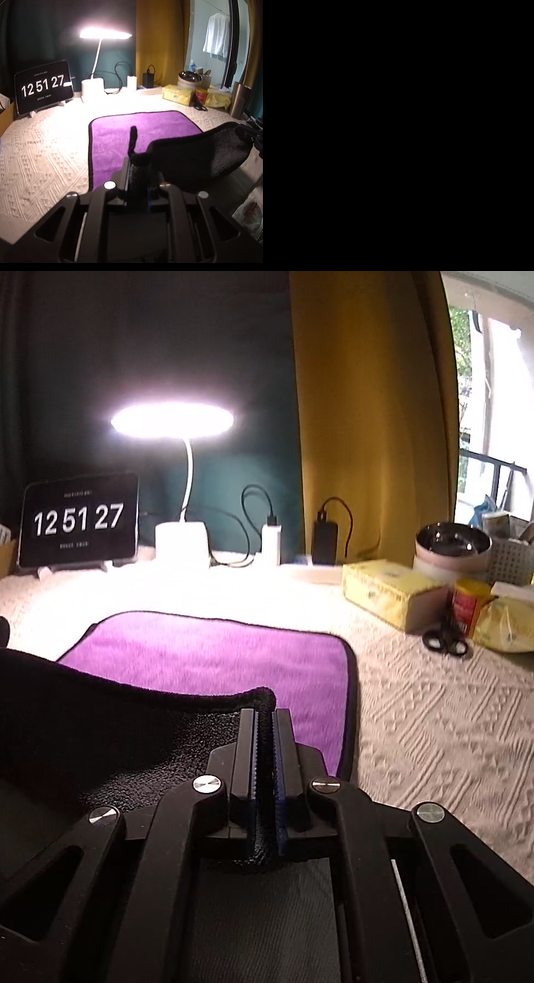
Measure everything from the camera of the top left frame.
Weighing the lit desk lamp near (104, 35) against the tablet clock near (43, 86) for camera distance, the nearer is the lit desk lamp.
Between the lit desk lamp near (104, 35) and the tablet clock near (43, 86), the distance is 29.9 cm.
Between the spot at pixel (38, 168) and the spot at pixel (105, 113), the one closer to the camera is the spot at pixel (38, 168).
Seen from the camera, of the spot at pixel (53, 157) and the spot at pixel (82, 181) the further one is the spot at pixel (53, 157).
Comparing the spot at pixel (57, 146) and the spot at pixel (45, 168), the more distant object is the spot at pixel (57, 146).
